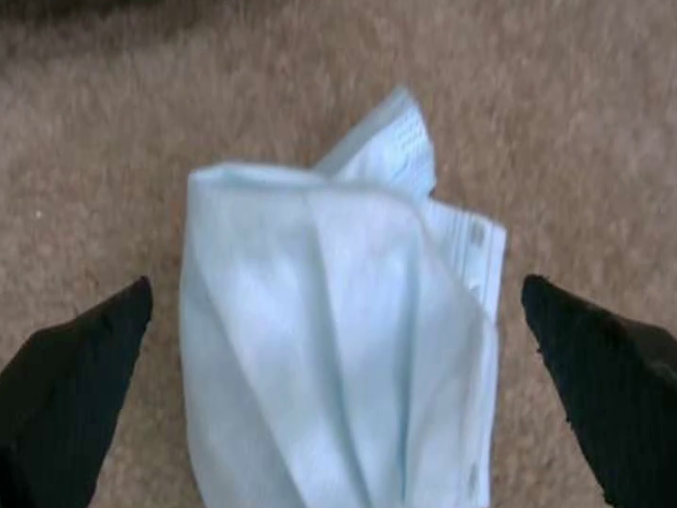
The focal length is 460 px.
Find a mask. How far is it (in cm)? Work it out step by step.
Position in the image: (339, 362)
Endpoints: (180, 341), (497, 341)
Span in the image = 497 - 180 = 317 px
Actual span: about 8.7 cm
Distance = focal length * actual span / span in the image = 460 * 8.7 / 317 = 12.6 cm
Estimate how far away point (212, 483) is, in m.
0.115
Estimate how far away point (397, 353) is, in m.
0.121
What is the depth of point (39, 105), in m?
0.166
